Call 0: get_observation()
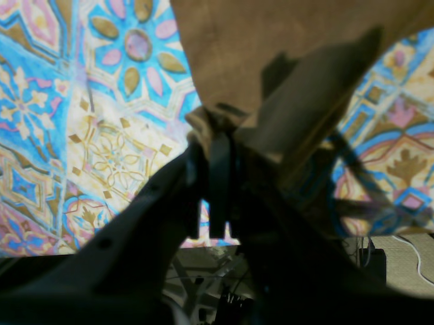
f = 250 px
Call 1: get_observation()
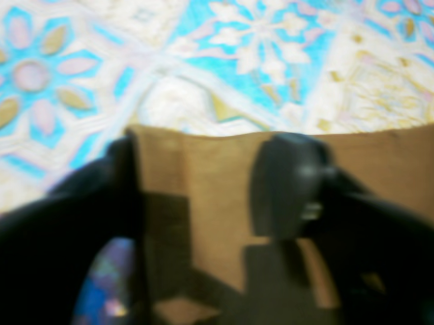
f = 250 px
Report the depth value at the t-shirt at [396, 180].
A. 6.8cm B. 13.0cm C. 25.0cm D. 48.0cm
B. 13.0cm
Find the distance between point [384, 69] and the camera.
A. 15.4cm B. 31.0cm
A. 15.4cm
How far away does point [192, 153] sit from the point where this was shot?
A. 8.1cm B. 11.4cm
B. 11.4cm
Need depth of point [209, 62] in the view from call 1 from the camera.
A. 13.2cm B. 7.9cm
A. 13.2cm
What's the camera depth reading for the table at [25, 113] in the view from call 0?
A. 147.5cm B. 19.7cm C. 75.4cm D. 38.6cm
B. 19.7cm
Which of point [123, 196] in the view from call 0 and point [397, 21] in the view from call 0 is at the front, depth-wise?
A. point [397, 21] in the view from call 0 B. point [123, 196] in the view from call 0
A. point [397, 21] in the view from call 0
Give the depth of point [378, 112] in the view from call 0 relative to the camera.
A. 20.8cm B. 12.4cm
B. 12.4cm
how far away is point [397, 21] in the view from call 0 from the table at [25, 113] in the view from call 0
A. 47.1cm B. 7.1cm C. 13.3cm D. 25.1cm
D. 25.1cm
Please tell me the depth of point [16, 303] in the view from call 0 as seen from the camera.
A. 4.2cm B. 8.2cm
A. 4.2cm
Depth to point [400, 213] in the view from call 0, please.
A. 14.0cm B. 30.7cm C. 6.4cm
A. 14.0cm
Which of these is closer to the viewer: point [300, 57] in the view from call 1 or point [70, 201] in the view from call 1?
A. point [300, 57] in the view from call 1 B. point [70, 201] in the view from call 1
B. point [70, 201] in the view from call 1
